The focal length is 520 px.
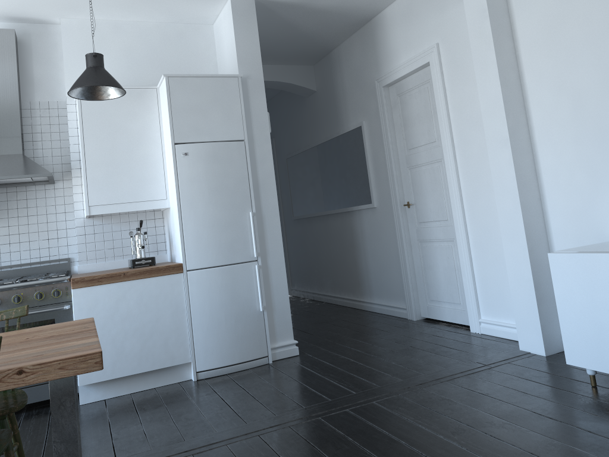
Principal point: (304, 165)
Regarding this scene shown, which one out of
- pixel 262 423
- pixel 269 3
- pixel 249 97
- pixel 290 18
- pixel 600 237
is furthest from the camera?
pixel 290 18

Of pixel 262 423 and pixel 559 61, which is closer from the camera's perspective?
pixel 262 423

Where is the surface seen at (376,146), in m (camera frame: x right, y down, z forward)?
(0.77, -0.21, 5.60)

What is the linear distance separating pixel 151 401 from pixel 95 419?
0.36 m

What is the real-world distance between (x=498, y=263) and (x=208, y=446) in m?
2.54

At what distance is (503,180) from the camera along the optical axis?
3.71 metres

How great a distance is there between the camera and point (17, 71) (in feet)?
14.3

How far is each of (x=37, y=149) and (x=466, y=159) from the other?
3638 mm

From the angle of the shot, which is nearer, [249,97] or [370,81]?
[249,97]

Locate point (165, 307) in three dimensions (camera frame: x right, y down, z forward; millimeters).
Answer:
(-1039, 1061, 3919)

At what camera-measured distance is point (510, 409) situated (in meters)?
2.68

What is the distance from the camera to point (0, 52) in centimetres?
432

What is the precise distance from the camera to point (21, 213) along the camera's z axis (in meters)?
4.37

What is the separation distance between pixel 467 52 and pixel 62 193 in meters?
3.61

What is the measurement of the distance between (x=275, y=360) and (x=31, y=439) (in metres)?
1.79

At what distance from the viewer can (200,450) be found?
263 centimetres

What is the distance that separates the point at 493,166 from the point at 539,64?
0.77 m

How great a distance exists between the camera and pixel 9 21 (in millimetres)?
4532

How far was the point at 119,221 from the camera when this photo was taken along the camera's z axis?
453 centimetres

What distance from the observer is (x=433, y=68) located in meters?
4.60

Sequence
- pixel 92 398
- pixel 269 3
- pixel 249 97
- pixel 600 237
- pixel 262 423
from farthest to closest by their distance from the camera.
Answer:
pixel 269 3 → pixel 249 97 → pixel 92 398 → pixel 600 237 → pixel 262 423

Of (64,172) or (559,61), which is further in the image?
(64,172)

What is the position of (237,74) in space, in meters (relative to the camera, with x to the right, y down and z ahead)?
(-0.58, -0.80, 4.53)
